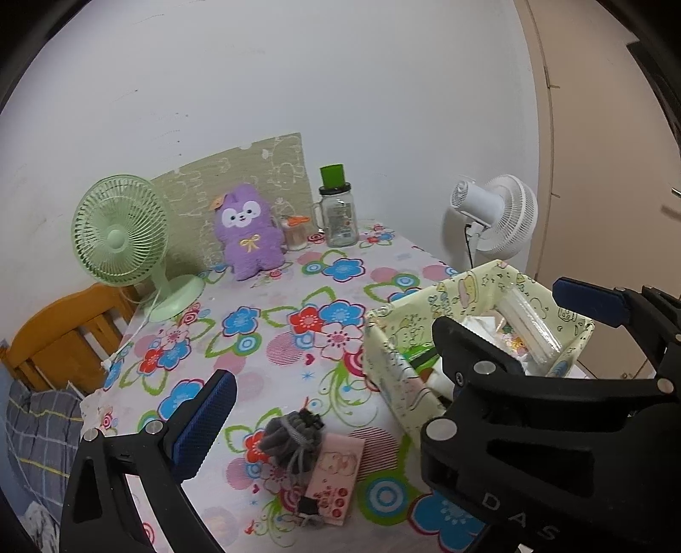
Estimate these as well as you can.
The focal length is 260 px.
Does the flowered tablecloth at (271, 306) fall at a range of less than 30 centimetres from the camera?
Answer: No
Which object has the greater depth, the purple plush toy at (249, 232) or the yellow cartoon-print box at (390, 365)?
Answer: The purple plush toy, I'd say.
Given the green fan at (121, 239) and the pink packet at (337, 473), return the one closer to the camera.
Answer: Going with the pink packet.
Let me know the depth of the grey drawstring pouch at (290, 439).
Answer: Close to 21.5 centimetres.
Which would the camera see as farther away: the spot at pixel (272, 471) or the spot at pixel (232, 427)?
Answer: The spot at pixel (232, 427) lies farther out.
